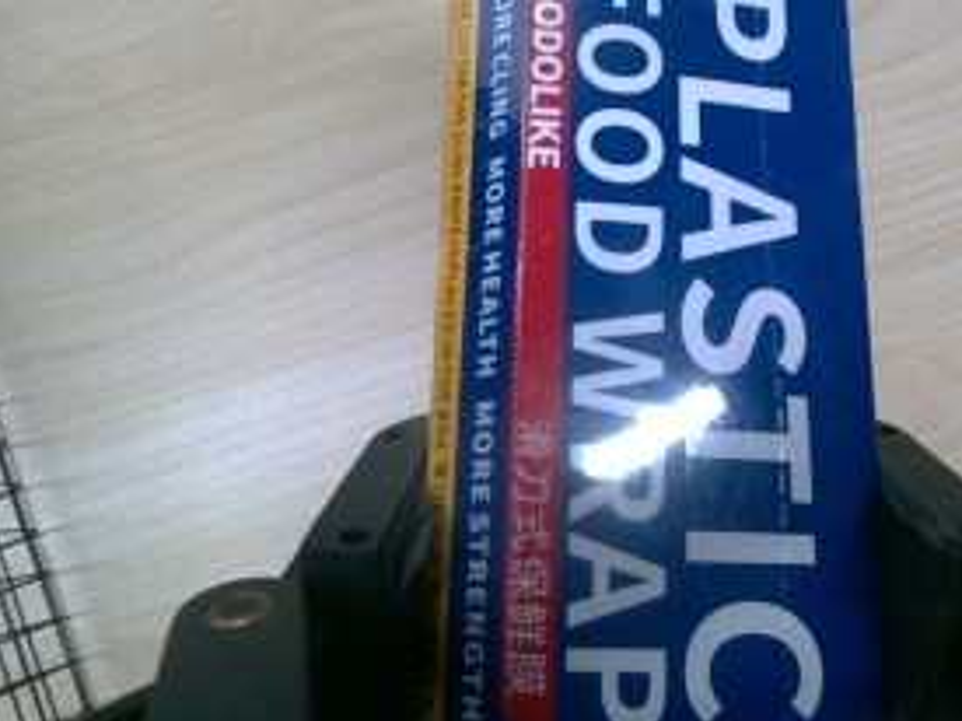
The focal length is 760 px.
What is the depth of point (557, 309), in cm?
8.8
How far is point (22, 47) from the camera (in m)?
0.226
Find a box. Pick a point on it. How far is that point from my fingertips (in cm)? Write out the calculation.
Where the fingertips would meet: at (624, 470), depth: about 11.4 cm
Box: at (659, 708), depth: about 7.9 cm
Forward = object depth - fingertip depth = 7.9 - 11.4 = -3.5 cm
Right of the fingertips: about 0.1 cm
Down from the fingertips: about 2.3 cm
Total distance = sqrt(forward^2 + right^2 + down^2) = sqrt((-3.5)^2 + 0.1^2 + 2.3^2) = 4.2 cm
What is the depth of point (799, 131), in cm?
9.8
